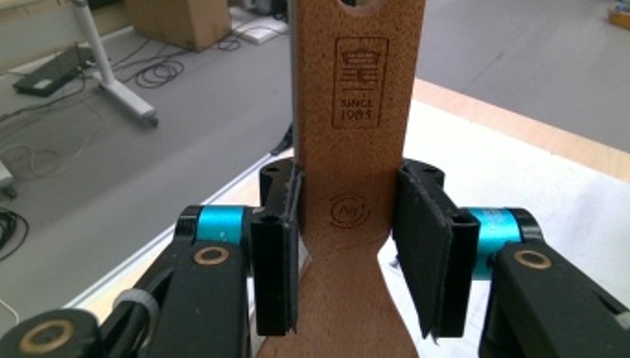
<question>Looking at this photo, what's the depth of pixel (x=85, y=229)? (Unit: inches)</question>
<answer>51.0</answer>
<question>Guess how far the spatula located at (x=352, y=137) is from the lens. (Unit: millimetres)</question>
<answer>89</answer>
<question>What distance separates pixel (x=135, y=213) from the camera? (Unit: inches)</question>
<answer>53.2</answer>
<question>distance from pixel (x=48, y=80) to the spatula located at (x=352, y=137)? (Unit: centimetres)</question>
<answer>229.3</answer>
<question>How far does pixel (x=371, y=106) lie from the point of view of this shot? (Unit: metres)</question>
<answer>0.087</answer>
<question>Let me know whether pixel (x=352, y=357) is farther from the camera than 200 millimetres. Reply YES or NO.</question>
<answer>NO</answer>
